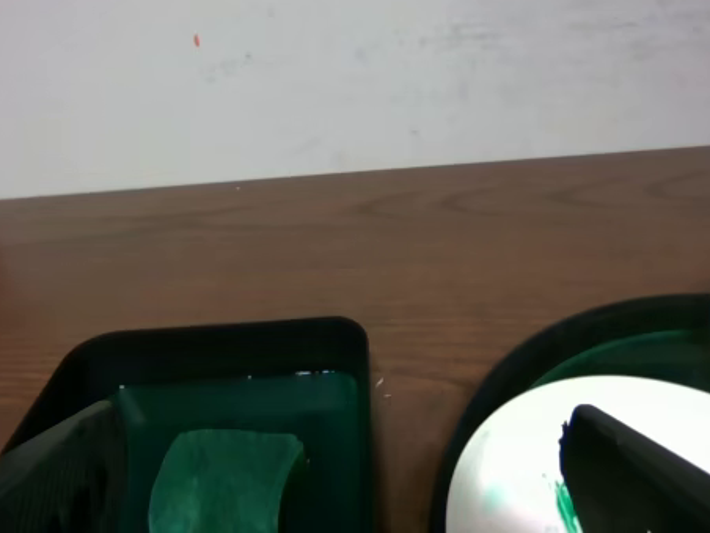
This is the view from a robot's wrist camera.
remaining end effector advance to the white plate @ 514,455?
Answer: 11.2 centimeters.
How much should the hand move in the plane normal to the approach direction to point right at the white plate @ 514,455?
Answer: 8.5 centimeters to the right; 13.1 centimeters down.
